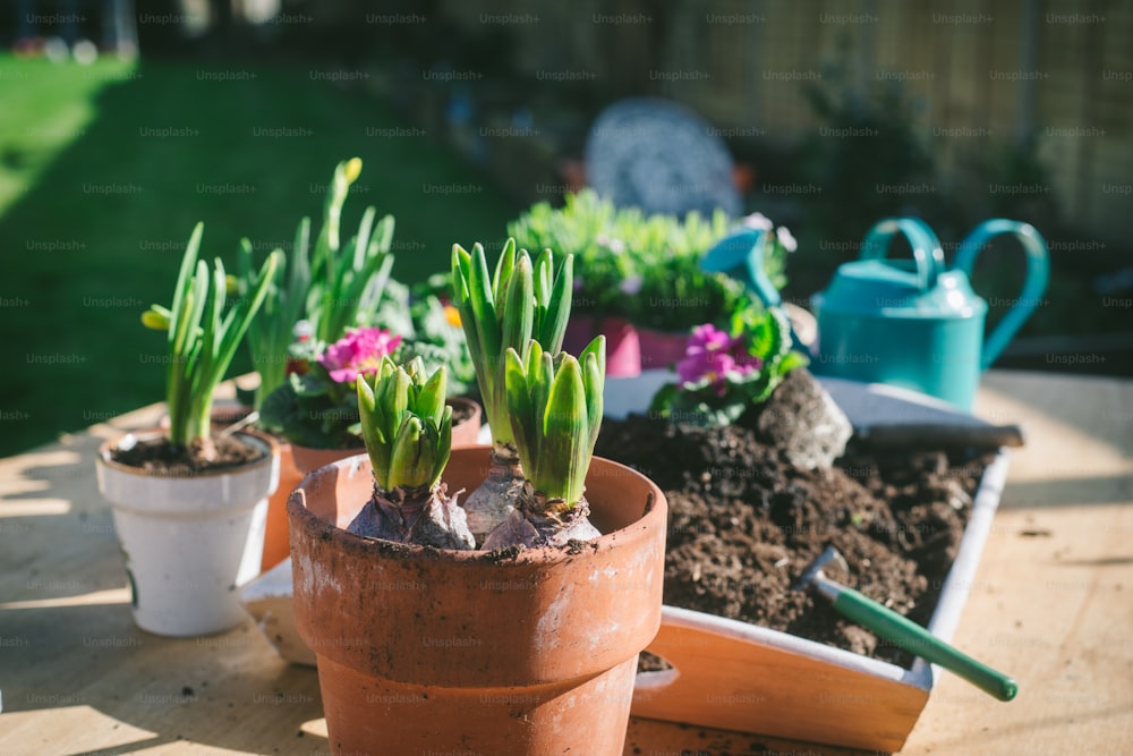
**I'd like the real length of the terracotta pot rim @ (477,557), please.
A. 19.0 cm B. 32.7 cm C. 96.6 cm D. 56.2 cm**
A

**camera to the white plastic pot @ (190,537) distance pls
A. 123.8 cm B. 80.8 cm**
A

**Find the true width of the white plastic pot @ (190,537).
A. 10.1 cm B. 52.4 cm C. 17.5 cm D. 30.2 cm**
A

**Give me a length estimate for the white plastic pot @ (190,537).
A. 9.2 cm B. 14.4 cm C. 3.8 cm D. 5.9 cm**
B

